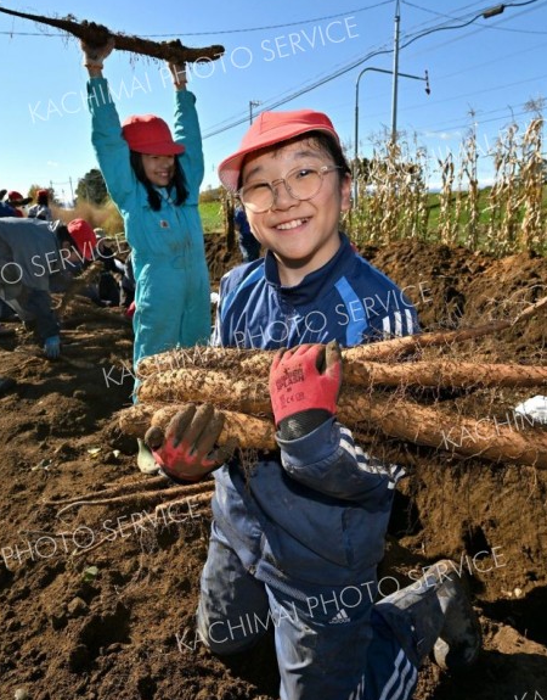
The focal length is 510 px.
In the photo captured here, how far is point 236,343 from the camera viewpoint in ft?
6.51

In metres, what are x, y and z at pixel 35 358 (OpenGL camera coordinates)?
(-2.42, -0.09, -5.16)

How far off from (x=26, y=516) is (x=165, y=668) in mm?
1275

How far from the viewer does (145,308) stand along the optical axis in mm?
3179

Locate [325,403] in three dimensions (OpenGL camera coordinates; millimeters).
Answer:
(127, -131, -1248)

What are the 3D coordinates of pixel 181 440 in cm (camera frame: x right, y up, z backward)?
(-25, -25, -141)

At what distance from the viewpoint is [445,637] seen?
5.97 feet

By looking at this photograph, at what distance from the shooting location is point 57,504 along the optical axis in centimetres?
269

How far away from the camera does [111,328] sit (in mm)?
6516

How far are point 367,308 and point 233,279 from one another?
64 centimetres

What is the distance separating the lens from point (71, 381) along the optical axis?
4462 millimetres

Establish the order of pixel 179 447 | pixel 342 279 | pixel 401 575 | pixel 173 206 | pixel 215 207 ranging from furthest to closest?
pixel 215 207, pixel 173 206, pixel 401 575, pixel 342 279, pixel 179 447

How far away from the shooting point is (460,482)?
2585mm

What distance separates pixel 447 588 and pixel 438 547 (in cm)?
68

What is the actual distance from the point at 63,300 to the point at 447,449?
6.27 metres

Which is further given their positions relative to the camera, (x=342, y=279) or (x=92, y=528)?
(x=92, y=528)

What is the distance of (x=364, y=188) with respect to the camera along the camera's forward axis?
886 centimetres

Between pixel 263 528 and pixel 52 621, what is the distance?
3.47 feet

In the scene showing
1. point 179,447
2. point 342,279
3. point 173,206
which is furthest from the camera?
point 173,206

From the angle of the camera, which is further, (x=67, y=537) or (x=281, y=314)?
(x=67, y=537)

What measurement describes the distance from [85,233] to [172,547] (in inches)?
171

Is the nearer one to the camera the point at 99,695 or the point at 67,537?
the point at 99,695

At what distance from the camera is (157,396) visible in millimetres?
1694
